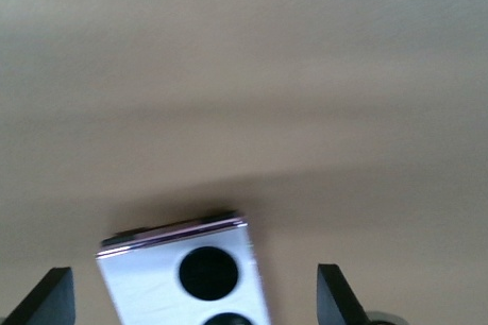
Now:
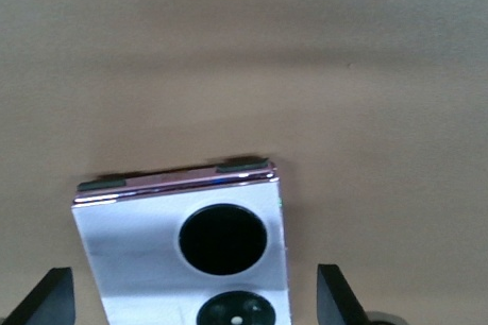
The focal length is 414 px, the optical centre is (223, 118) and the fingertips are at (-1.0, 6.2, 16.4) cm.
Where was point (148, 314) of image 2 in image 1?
out of view
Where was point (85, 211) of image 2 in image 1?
[107, 261]
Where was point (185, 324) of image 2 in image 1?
out of view
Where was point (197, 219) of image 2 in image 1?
[188, 259]
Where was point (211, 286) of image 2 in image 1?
[204, 310]
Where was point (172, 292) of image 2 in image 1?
[176, 318]
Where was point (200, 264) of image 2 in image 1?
[194, 293]
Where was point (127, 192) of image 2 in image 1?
[137, 244]
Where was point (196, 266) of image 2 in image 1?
[191, 295]
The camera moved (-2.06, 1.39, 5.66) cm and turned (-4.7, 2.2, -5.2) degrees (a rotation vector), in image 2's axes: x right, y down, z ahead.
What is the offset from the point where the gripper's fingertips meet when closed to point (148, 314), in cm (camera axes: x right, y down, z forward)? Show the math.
Same point in image 1: out of view, so can't triangulate
Depth by eye ≈ 16.3 cm
Right of the camera = (x − centre x) × depth ÷ focal length = (148 − 223) × 16.3 ÷ 414 = -3.0 cm
Down from the camera = (y − centre y) × depth ÷ focal length = (314 − 118) × 16.3 ÷ 414 = 7.7 cm
From the fingertips = (right, down, depth) − fingertips = (-3.0, 7.7, 16.3) − (-1.0, 6.2, 16.4) = (-2.0, 1.5, -0.1) cm
Would closing now pinch that exact spot? maybe
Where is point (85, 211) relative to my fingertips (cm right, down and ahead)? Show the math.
Same point in image 1: (107, 261)
Lens distortion: small
Corrected for the turn = (107, 261) rotated by (4.7, -2.2, 5.2) degrees = (82, 214)
Parallax in x = 82 − 85 = -3 px, too small to triangulate
Depth by eye ≈ 14.4 cm
Right of the camera = (x − centre x) × depth ÷ focal length = (85 − 223) × 14.4 ÷ 414 = -4.8 cm
Down from the camera = (y − centre y) × depth ÷ focal length = (211 − 118) × 14.4 ÷ 414 = 3.2 cm
From the fingertips = (right, down, depth) − fingertips = (-4.8, 3.2, 14.4) − (-1.0, 6.2, 16.4) = (-3.8, -3.0, -2.0) cm
Would closing now pinch that exact spot? no
